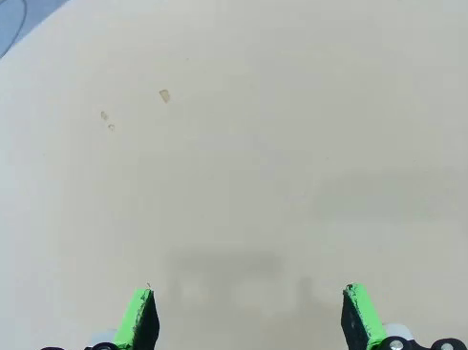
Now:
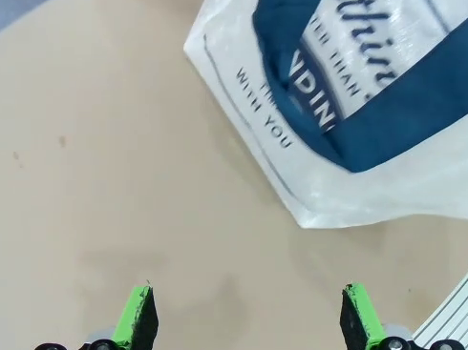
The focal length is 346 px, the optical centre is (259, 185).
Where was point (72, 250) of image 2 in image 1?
[171, 227]
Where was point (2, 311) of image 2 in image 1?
[72, 302]
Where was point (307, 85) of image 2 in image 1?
moved
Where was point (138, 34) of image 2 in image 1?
out of view
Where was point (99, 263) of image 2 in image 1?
[208, 246]
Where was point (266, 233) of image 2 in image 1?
[432, 211]
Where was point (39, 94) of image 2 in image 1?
[135, 37]
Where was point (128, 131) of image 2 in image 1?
[253, 75]
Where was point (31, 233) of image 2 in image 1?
[118, 204]
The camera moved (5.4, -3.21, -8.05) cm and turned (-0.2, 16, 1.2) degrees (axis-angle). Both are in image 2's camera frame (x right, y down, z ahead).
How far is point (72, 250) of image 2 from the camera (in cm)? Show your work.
Match in image 1: (171, 227)
Lens distortion: too large to triangulate
Estimated depth ≈ 31.4 cm
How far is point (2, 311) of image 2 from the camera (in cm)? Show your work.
Match in image 1: (72, 302)
Lens distortion: too large to triangulate
Estimated depth ≈ 28.8 cm
